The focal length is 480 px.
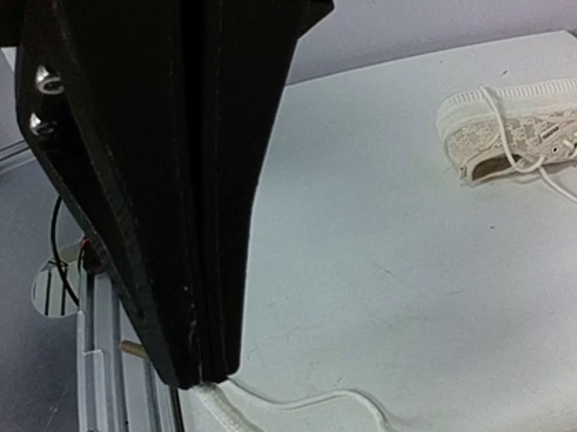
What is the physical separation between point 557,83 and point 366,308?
313 mm

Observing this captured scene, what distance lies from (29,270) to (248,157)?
1.698ft

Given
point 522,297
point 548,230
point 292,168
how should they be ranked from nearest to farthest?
point 522,297, point 548,230, point 292,168

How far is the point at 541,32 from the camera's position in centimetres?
71.7

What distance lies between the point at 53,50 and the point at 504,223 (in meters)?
0.457

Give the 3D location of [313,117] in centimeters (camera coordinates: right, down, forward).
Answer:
(3.2, -12.9, 61.0)

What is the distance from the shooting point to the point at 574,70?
608 millimetres

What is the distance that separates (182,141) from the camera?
0.246ft

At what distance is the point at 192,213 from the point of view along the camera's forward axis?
0.079 metres

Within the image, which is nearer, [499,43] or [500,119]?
[500,119]

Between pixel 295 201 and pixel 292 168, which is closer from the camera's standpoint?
pixel 295 201

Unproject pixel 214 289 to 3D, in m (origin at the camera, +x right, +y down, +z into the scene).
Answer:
(-0.013, 0.013, 0.083)

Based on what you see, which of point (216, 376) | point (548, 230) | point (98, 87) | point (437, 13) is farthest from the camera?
point (437, 13)

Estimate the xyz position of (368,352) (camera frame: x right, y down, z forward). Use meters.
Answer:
(0.066, 0.115, 0.382)

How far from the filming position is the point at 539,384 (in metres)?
0.330

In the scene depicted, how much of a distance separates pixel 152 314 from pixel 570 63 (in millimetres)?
755

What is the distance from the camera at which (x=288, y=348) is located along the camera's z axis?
39.8 centimetres

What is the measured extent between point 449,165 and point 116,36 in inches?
19.39

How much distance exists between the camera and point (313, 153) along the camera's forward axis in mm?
561

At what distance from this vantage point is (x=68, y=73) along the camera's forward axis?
6.6 cm

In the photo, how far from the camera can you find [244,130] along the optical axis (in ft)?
0.265

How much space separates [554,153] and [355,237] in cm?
23.2

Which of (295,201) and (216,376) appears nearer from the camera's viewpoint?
(216,376)
